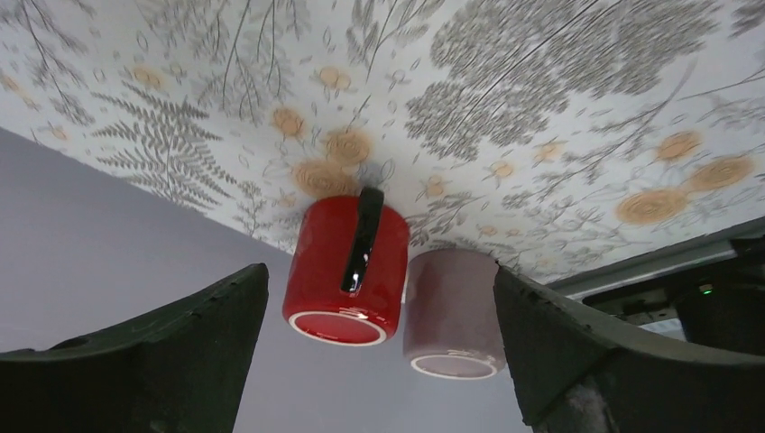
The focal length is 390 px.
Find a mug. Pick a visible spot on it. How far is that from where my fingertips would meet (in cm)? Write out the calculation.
Where the fingertips would meet: at (378, 269), depth ≈ 14.9 cm
Mug: at (341, 308), depth ≈ 24.4 cm
Ahead = object depth − fingertip depth = 24.4 − 14.9 = 9.5 cm
Right of the fingertips ≈ -2.5 cm
Down from the fingertips ≈ 3.7 cm
Distance = √(ahead² + right² + down²) = √(9.5² + (-2.5)² + 3.7²) = 10.5 cm
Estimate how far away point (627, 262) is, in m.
0.314
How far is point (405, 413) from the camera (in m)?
0.451
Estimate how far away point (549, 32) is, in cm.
16.9
